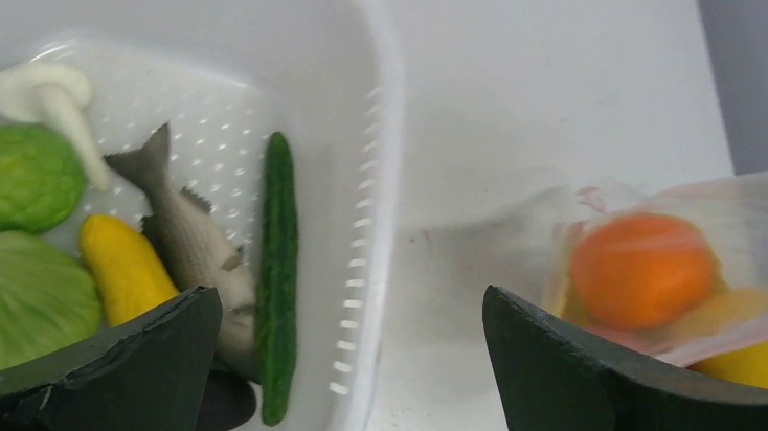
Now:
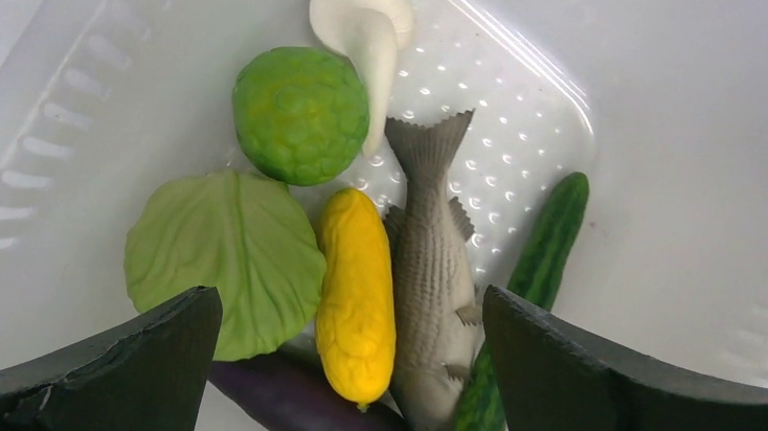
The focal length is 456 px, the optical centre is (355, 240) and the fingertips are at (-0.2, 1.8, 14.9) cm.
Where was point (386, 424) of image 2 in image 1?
[220, 386]
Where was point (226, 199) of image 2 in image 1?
out of view
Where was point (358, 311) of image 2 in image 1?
[130, 297]
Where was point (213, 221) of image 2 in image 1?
out of view
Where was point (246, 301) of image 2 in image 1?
[8, 321]
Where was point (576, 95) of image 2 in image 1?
[248, 82]
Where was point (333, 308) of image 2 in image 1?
[113, 304]
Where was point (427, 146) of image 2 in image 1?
[146, 162]
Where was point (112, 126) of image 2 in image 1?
out of view
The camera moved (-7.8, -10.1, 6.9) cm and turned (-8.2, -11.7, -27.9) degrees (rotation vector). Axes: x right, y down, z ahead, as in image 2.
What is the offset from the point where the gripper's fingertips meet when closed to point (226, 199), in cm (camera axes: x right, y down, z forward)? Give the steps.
Match in image 1: out of view, so can't triangulate
Estimated depth ≈ 21.4 cm
Right of the camera = (x − centre x) × depth / focal length = (226 − 355) × 21.4 / 456 = -6.1 cm
Down from the camera = (y − centre y) × depth / focal length = (199 − 240) × 21.4 / 456 = -1.9 cm
From the fingertips = (right, down, depth) − fingertips = (-6.1, -1.9, 21.4) − (-0.2, 1.8, 14.9) = (-5.9, -3.7, 6.5) cm
Would closing now pinch that exact spot? no
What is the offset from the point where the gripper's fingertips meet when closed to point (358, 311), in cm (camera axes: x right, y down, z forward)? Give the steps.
Match in image 1: (130, 297)
Lens distortion: small
Corrected for the turn = (130, 297) rotated by (8.2, 11.7, 27.9) degrees = (247, 149)
Parallax in y = 149 − 311 = -162 px
Pixels from centre = 149 − 240 = -91 px
Depth = (focal length × move down − pixels from centre × move ahead) / parallax = (456 × (-10.1) − (-91) × 6.9) / (-162) = (-4605.6 − (-627.9)) / (-162) = -3977.7 / (-162) = 24.6 cm
Right of the camera = (x − centre x) × depth / focal length = (358 − 355) × 24.6 / 456 = 0.2 cm
Down from the camera = (y − centre y) × depth / focal length = (311 − 240) × 24.6 / 456 = 3.8 cm
From the fingertips = (right, down, depth) − fingertips = (0.2, 3.8, 24.6) − (-0.2, 1.8, 14.9) = (0.4, 2.0, 9.7) cm
Would closing now pinch that exact spot? no
